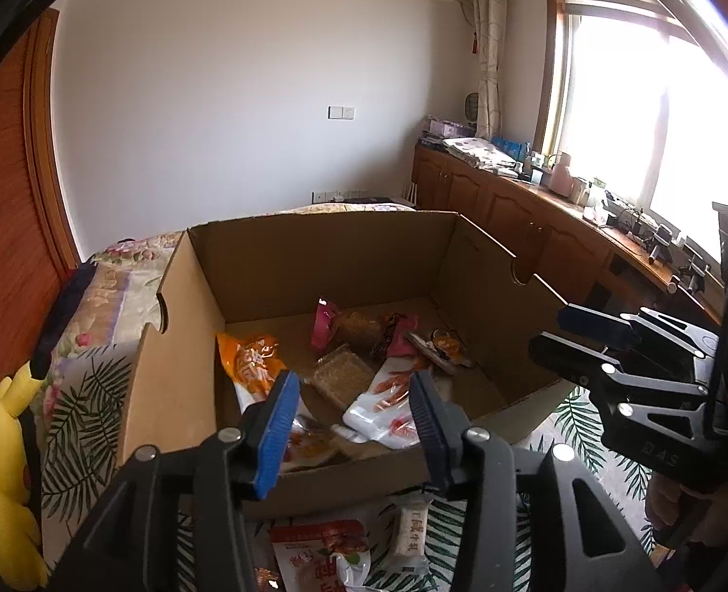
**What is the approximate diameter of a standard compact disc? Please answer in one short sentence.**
A standard compact disc is approximately 12 centimetres in diameter.

**What's the depth of the spot at [414, 536] in this frame? Report lengths in centimetres.**
Approx. 15.3 centimeters

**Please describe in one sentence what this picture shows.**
Black gripper fingers are seen in front of an open container holding several wrapped items, in a room with a bright window and wooden cabinets.

**What's the range from the camera to the cardboard box at [319, 260]? Report lengths in centimetres.**
Approx. 31.2 centimeters

**What is the depth value of the spot at [323, 321]? Report lengths in centimetres.**
Approx. 30.0 centimeters

**The orange packet at [249, 362] — depth? Report lengths in centimetres.**
Approx. 25.3 centimeters

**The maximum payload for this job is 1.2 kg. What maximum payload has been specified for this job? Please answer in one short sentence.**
The specified maximum payload is 1.2 kg.

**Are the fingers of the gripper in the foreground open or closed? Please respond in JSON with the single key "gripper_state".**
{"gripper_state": "open"}

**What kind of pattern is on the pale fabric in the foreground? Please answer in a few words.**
A dark green leaf pattern.

